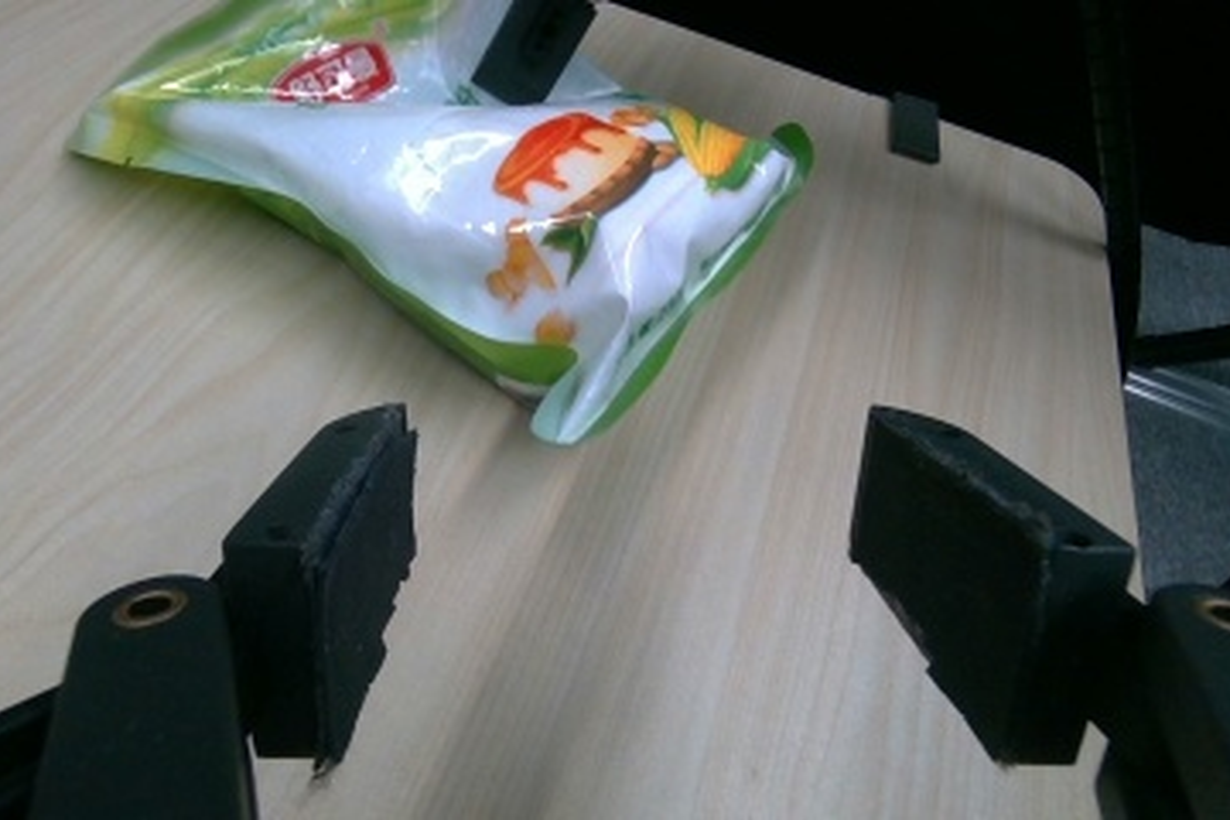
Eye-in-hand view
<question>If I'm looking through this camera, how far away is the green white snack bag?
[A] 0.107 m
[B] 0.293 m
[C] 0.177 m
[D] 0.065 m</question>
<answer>C</answer>
